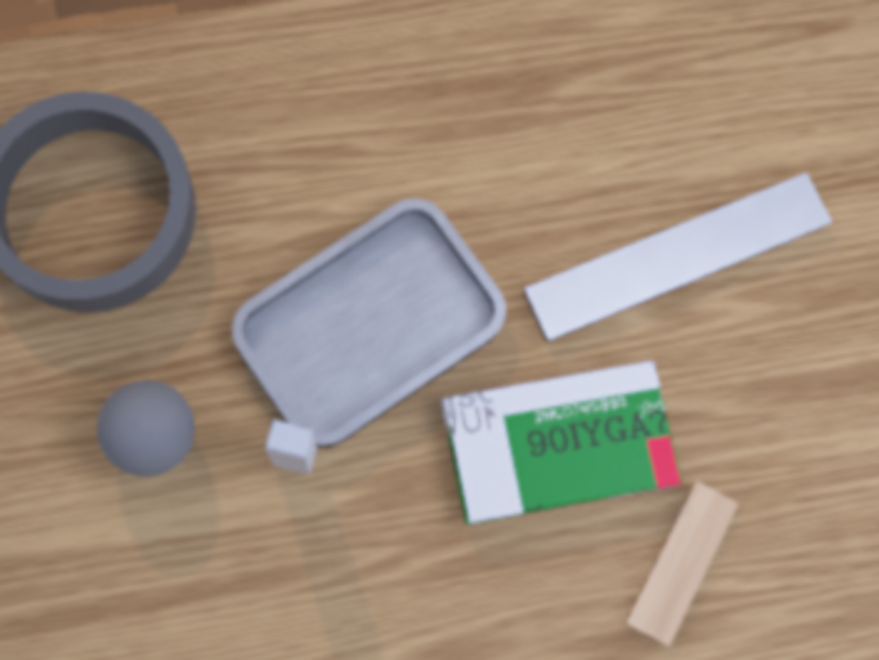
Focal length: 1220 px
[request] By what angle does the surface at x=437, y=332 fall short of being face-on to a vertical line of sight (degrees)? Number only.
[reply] 0
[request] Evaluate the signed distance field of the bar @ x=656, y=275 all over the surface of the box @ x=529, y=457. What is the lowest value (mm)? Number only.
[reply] 18
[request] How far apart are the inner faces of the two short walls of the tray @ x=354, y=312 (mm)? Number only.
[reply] 97
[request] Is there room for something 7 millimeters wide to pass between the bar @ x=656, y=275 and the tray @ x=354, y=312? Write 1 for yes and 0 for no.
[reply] 1
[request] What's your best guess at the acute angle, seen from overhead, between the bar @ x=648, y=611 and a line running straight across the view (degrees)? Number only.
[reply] 62
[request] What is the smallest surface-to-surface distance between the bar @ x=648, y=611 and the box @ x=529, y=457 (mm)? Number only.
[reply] 7
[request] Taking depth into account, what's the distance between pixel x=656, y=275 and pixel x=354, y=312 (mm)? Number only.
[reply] 132
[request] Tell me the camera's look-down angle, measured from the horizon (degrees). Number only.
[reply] 77
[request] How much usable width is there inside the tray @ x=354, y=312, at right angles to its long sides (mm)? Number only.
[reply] 63
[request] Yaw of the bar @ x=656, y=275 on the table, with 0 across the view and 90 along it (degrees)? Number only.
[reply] 24
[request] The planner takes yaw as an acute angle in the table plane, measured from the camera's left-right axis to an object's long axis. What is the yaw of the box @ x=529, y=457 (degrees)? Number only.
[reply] 11
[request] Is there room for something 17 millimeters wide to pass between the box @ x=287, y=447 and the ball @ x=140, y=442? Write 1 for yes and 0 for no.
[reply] 1
